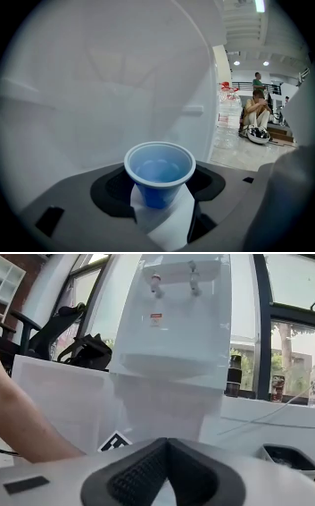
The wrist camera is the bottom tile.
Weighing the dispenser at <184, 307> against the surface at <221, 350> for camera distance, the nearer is the surface at <221, 350>.
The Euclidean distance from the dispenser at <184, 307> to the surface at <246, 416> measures 501 mm.
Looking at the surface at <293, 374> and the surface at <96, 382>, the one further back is the surface at <293, 374>.
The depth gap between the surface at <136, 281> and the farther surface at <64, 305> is 1368 mm.
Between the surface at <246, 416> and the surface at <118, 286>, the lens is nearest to the surface at <246, 416>.
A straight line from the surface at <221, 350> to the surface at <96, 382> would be 334 mm long.
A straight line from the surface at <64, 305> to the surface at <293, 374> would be 2849 mm long.
